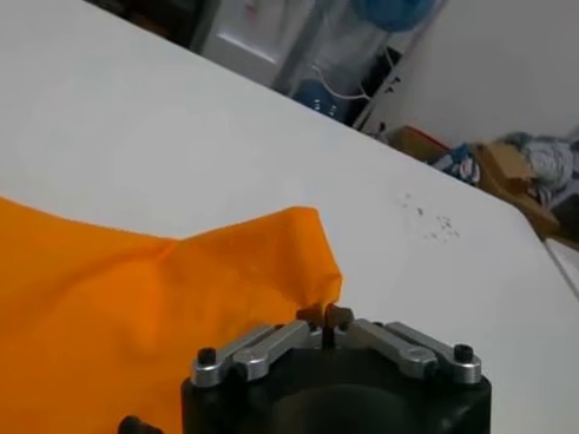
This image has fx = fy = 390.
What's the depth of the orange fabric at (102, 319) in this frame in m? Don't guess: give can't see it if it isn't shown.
0.250

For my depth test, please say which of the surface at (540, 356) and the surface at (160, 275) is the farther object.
surface at (540, 356)

